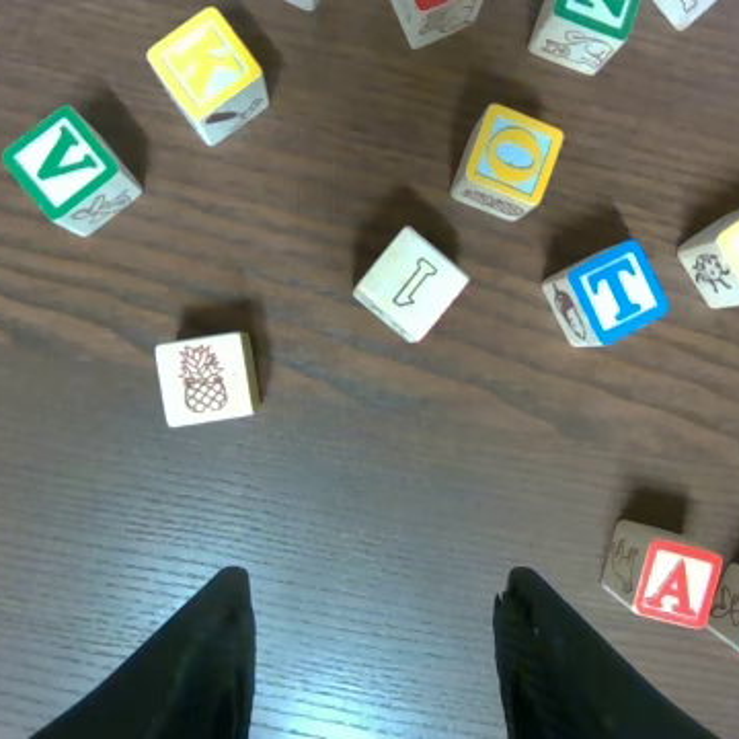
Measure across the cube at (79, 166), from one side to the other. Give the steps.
Actual span ≈ 3.0 cm
Opposite edges: (37, 202), (105, 145)
Span in the image = √((105 - 37)² + (202 - 145)²) = 89 px
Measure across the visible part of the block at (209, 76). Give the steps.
Actual span ≈ 3.1 cm
Opposite edges: (176, 101), (247, 49)
Span in the image = √((247 - 176)² + (101 - 49)²) = 88 px
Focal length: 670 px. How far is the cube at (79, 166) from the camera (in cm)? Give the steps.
Distance from the camera = focal length · actual span / span in the image = 670 · 3.0 / 89 = 22.6 cm
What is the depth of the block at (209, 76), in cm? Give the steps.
Distance from the camera = focal length · actual span / span in the image = 670 · 3.1 / 88 = 23.6 cm
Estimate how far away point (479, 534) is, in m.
0.273
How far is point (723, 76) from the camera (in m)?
0.277
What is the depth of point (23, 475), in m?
0.260
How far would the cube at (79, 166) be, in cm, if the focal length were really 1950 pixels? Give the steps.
Distance from the camera = focal length · actual span / span in the image = 1950 · 3.0 / 89 = 65.7 cm
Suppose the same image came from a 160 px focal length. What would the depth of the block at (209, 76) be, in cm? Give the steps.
Distance from the camera = focal length · actual span / span in the image = 160 · 3.1 / 88 = 5.6 cm
